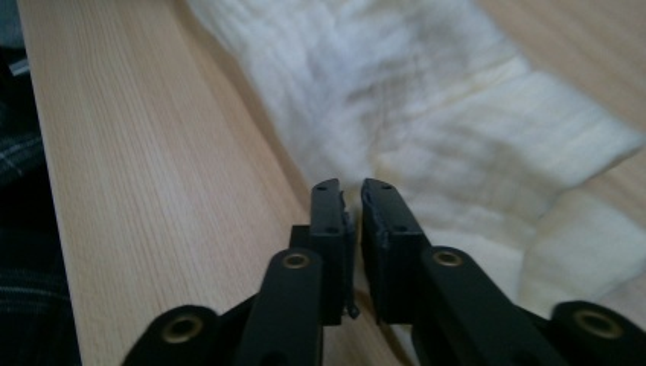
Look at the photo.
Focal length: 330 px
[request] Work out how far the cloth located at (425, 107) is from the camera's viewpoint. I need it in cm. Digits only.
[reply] 13.6
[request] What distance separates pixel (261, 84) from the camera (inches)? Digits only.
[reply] 6.1
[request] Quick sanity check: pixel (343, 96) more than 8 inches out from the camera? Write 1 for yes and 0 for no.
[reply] 0
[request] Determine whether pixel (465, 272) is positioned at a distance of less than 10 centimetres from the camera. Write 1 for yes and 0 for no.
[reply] 1
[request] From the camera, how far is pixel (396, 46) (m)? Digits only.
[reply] 0.150
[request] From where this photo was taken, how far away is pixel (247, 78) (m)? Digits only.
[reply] 0.161
